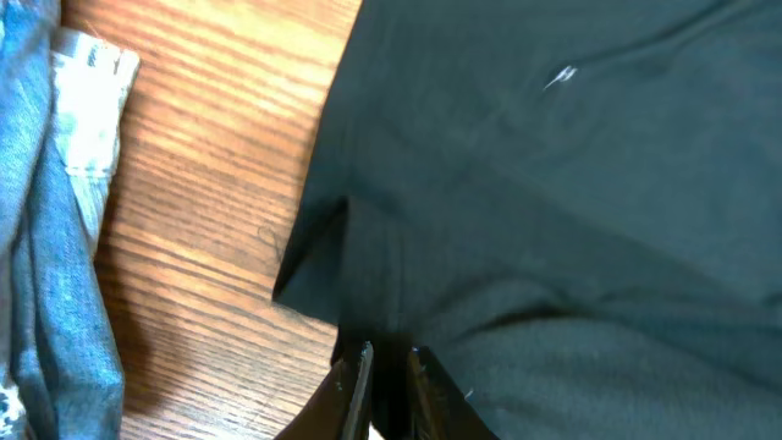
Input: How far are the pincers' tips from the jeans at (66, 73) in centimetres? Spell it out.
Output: seventeen centimetres
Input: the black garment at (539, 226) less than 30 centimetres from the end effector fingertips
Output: yep
